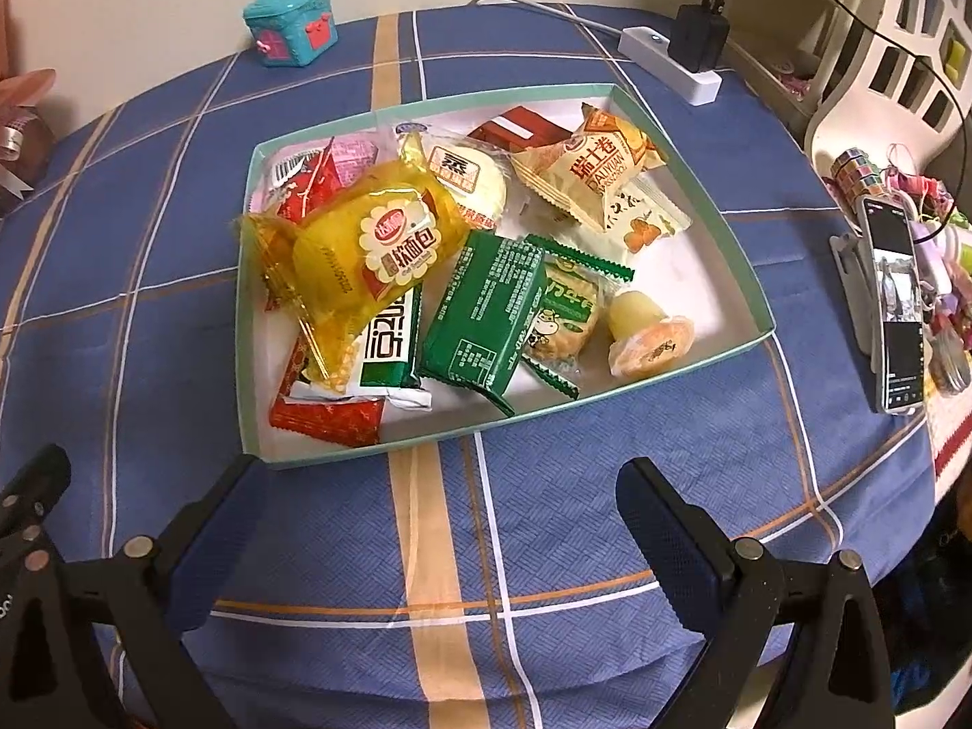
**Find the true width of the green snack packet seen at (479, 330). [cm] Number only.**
4.2

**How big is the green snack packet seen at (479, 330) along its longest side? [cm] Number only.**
7.0

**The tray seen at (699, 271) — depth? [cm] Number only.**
23.2

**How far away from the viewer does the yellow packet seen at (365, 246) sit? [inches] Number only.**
6.4

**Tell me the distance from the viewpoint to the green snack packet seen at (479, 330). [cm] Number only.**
18.2

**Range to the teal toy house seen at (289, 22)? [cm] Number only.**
32.4

